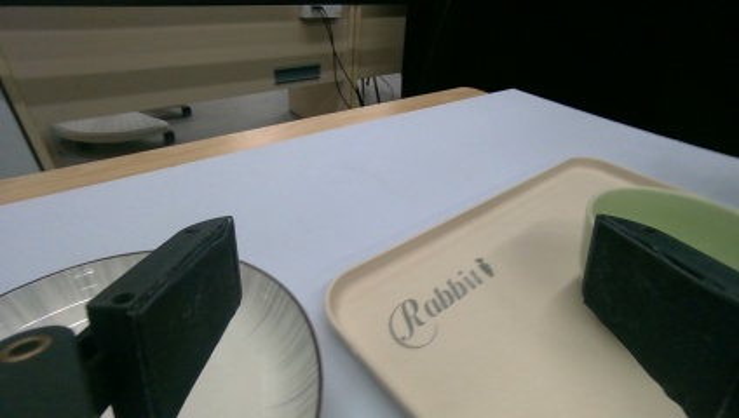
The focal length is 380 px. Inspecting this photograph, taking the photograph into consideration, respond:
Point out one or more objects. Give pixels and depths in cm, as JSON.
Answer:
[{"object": "plate", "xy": [264, 357], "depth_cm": 19.6}, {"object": "tray", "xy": [508, 288], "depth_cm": 26.2}]

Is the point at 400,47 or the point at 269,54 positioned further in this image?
the point at 400,47

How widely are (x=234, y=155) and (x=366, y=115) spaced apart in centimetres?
24.8

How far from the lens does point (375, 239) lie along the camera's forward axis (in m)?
0.300

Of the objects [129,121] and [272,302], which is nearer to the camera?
[272,302]

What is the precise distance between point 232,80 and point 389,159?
3.761 ft

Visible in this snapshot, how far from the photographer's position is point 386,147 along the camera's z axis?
44.5 cm

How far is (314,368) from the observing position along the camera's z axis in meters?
0.173

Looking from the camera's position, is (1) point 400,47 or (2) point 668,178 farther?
(1) point 400,47

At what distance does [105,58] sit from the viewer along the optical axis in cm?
108.5

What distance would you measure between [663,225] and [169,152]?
475 millimetres

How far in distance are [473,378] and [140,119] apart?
5.948 feet

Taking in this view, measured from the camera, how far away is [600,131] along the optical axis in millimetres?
547

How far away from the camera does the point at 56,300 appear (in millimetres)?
199

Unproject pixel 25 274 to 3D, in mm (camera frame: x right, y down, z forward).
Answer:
(-222, 42, 242)

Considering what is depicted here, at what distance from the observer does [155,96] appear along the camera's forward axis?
1226 millimetres

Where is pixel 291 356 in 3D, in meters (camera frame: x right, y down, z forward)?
(-0.039, 0.073, 0.187)

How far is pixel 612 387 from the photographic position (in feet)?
0.668
